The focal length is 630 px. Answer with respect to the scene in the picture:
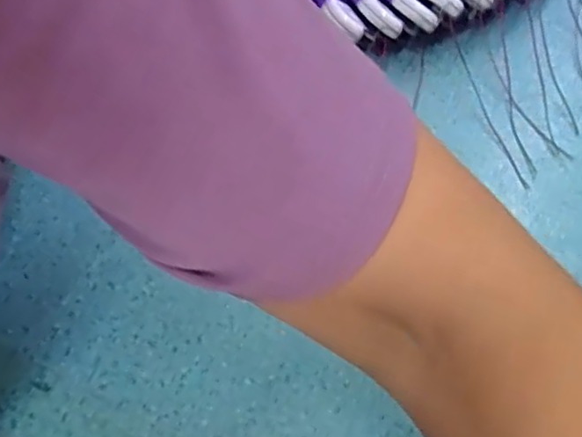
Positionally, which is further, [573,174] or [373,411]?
[573,174]

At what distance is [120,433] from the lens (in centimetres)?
31.4

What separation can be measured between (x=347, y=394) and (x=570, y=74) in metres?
0.262

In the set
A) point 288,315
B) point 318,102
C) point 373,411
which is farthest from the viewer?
point 373,411

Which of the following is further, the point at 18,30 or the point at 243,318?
the point at 243,318

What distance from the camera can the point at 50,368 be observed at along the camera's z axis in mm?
332

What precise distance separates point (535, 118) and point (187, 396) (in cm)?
26.1

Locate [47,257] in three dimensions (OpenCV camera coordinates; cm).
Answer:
(-12.6, 1.9, 36.0)

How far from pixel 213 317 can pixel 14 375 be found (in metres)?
0.093

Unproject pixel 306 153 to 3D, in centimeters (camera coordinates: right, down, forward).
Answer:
(0.4, -1.7, 16.4)

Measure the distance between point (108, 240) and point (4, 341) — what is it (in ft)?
0.216

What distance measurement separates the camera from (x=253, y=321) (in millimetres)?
335

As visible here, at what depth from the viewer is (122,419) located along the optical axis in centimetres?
31.7

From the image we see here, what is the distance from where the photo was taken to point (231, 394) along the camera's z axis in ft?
1.047

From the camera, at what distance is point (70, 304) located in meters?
0.346

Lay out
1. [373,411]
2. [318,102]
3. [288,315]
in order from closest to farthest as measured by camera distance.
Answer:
[318,102], [288,315], [373,411]

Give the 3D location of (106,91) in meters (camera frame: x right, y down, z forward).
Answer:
(-0.041, -0.029, 0.148)

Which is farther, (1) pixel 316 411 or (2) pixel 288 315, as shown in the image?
(1) pixel 316 411

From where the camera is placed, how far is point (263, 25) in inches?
6.21

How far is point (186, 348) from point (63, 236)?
0.313ft

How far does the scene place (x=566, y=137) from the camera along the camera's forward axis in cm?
38.1

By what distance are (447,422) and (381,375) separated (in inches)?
1.03

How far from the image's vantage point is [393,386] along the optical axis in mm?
219
